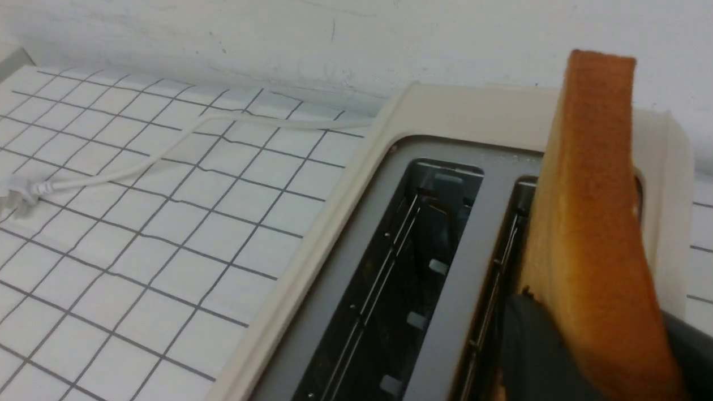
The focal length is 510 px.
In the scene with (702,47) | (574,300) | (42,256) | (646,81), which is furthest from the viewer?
(42,256)

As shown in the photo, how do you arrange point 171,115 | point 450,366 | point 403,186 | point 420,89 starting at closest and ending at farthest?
point 450,366 < point 403,186 < point 420,89 < point 171,115

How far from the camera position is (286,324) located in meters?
0.167

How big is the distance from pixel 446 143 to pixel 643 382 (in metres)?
0.136

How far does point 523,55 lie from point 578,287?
0.335m

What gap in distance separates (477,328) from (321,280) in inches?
2.16

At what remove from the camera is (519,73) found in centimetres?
40.7

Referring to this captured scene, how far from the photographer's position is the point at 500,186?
19.2cm

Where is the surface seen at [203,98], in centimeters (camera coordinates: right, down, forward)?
(-17.3, -11.6, 58.8)

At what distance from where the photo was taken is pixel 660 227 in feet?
0.531

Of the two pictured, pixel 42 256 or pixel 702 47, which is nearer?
pixel 702 47

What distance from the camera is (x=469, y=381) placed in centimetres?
15.3

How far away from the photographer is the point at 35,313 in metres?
0.421

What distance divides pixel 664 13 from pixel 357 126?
10.42 inches

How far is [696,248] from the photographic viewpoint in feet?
1.113

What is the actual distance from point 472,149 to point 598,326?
0.123 m

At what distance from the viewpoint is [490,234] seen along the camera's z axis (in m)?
0.179

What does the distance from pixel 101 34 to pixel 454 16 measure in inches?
17.20

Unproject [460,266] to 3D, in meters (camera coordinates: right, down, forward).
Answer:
(0.035, 0.022, 0.173)

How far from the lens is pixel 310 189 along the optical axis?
17.85 inches

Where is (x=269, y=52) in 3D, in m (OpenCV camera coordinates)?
(-0.085, -0.146, 0.511)

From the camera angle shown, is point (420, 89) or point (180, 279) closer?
point (420, 89)
